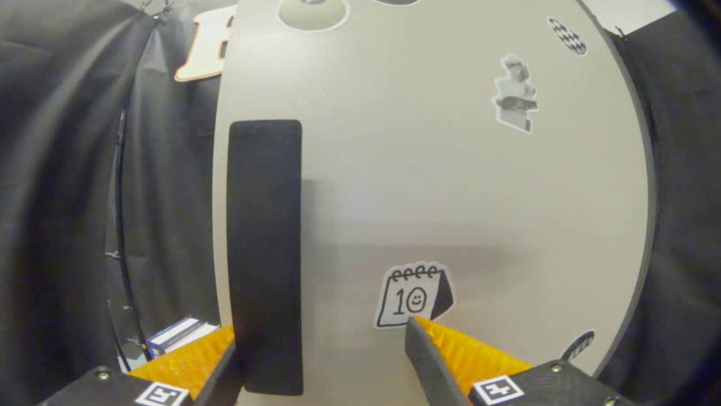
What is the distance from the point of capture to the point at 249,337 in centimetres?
10.5

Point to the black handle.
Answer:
[266,252]

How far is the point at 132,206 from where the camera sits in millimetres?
593

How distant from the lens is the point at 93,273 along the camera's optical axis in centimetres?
50.9

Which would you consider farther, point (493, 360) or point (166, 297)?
point (166, 297)

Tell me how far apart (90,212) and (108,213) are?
0.057 metres

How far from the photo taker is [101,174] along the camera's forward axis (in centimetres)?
55.6

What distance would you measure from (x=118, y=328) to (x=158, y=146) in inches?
24.33

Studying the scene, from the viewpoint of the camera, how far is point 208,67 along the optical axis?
2.012ft

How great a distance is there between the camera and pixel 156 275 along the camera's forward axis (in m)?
0.593

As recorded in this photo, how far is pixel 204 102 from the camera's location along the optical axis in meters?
0.616

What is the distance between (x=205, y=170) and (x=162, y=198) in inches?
5.87

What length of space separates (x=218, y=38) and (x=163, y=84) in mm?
215

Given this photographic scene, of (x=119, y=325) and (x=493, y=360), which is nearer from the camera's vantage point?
(x=493, y=360)

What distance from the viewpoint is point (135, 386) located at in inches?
2.13

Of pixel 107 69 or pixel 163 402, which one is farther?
pixel 107 69

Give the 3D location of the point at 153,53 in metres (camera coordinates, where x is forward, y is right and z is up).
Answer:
(0.623, -0.631, 0.551)

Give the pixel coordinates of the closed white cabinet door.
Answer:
[450, 190]

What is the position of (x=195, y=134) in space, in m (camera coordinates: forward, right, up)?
(0.617, -0.401, 0.196)
